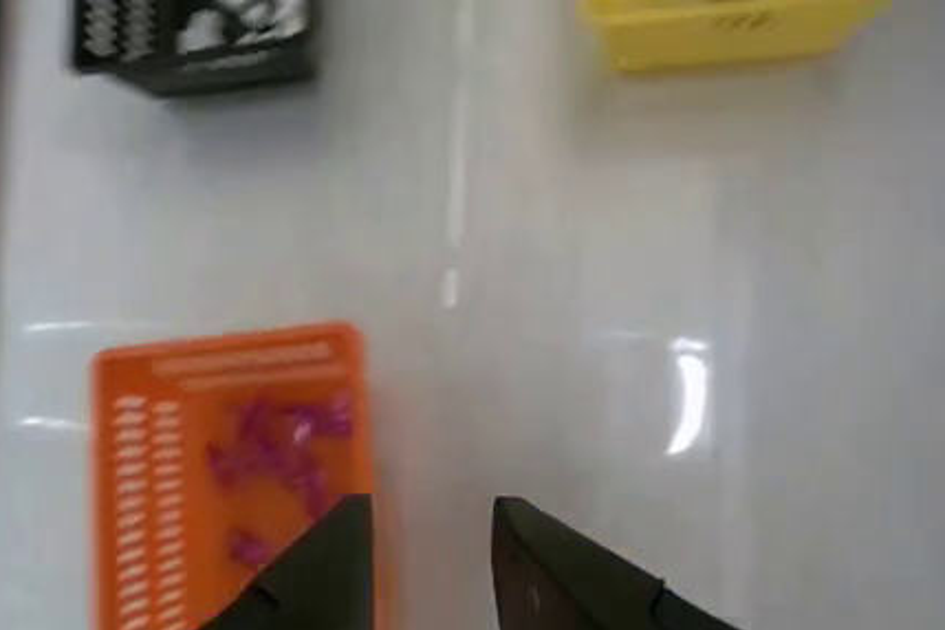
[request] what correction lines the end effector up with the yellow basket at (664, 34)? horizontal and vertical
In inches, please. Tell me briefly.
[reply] Jog 4in to the right and 4in up.
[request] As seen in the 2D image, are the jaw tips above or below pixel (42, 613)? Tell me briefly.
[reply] The jaw tips appear above pixel (42, 613) in the 2D image.
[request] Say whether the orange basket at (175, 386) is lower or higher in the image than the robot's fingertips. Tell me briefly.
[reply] In the image, the orange basket at (175, 386) appears higher than the robot's fingertips.
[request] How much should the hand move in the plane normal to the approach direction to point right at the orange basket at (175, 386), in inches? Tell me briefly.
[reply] You'd move 4in to the left and 2in down.
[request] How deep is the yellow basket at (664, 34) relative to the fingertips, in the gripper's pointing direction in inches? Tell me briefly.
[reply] Approx. 8in.
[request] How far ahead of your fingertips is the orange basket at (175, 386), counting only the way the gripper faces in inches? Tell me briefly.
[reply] 8in forward.
